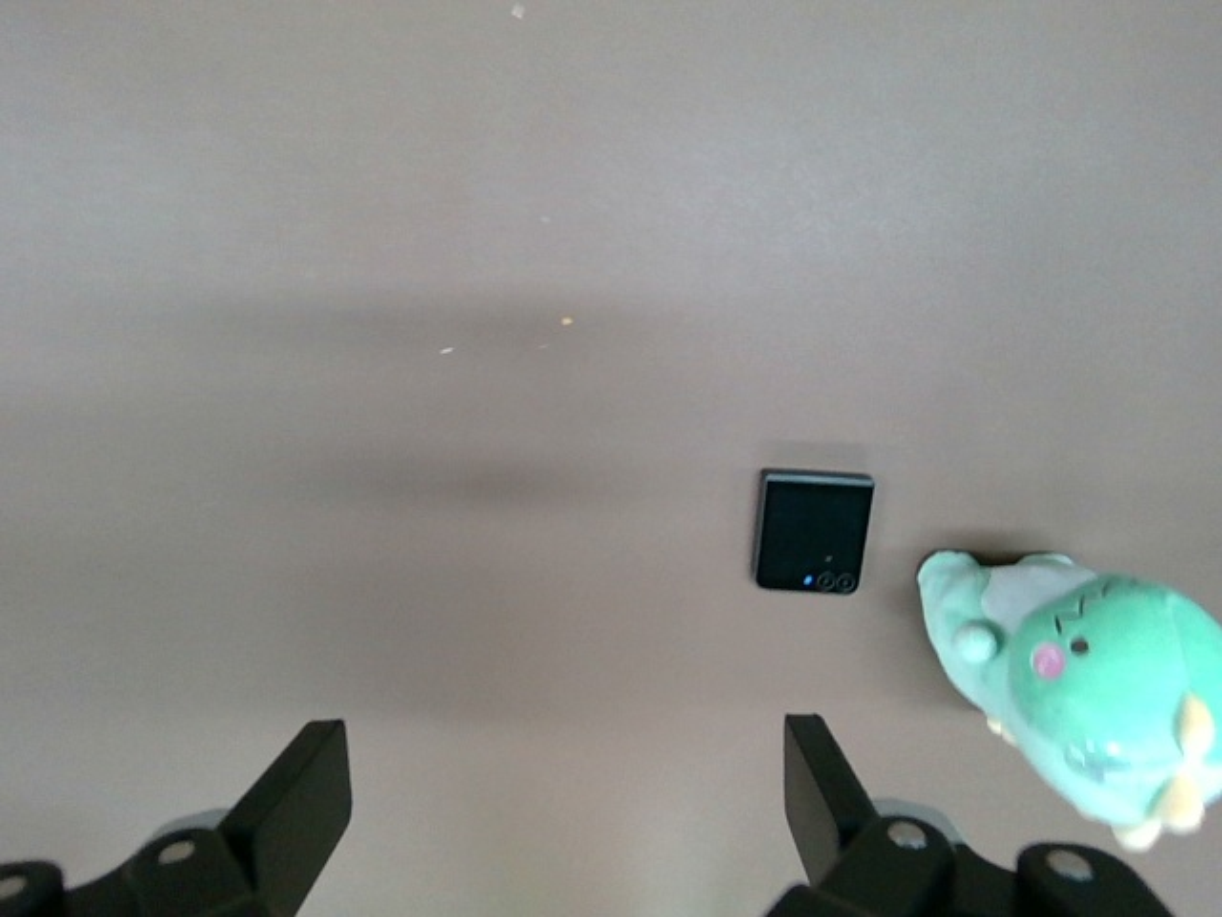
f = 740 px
At what distance from the camera does the black phone appear? 49.4 centimeters
How wide should I open the fingers to get around the black phone? 7.2 centimeters
